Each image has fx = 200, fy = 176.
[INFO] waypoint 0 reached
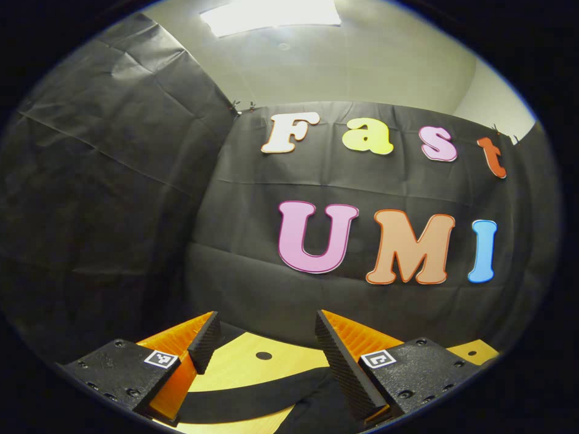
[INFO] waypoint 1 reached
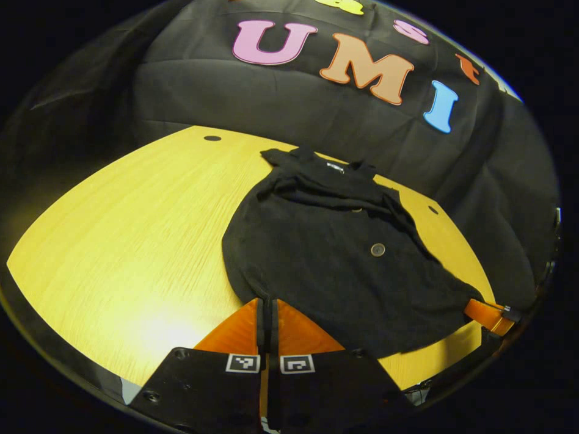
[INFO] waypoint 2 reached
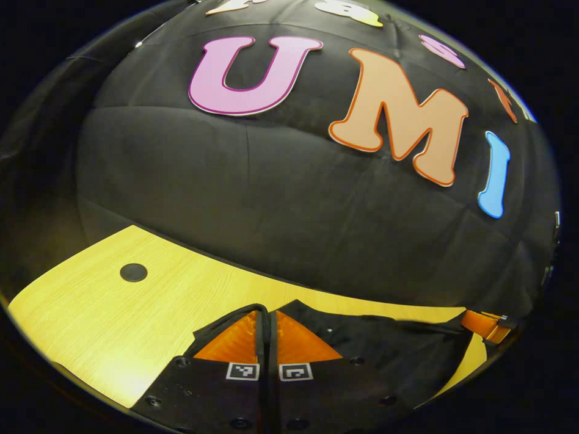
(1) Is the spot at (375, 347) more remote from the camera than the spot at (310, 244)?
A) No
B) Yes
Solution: A) No
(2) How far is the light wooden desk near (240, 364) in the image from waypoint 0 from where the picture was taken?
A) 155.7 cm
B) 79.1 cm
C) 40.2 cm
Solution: C) 40.2 cm
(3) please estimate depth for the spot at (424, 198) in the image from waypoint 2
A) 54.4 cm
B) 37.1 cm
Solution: B) 37.1 cm
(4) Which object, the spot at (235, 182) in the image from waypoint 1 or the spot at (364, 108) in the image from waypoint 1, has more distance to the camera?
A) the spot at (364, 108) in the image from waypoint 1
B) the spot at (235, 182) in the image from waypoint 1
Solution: A) the spot at (364, 108) in the image from waypoint 1
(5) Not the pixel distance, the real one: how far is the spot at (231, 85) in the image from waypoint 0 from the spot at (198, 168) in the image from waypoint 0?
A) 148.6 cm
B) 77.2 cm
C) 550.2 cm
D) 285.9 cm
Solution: B) 77.2 cm
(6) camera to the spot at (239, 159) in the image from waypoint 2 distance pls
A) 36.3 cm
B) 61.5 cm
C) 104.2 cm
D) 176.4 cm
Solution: A) 36.3 cm
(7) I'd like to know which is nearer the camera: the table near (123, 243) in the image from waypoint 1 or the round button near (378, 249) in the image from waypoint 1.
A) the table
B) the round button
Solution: A) the table
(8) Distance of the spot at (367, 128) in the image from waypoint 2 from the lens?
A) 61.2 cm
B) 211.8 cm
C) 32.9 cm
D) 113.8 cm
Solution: C) 32.9 cm
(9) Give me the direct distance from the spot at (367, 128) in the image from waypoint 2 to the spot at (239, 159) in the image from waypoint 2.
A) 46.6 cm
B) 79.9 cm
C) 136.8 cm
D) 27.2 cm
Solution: D) 27.2 cm
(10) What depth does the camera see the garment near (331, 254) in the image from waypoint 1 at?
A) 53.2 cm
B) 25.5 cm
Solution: B) 25.5 cm
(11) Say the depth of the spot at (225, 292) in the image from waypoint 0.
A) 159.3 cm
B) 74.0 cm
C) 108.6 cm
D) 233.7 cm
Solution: B) 74.0 cm
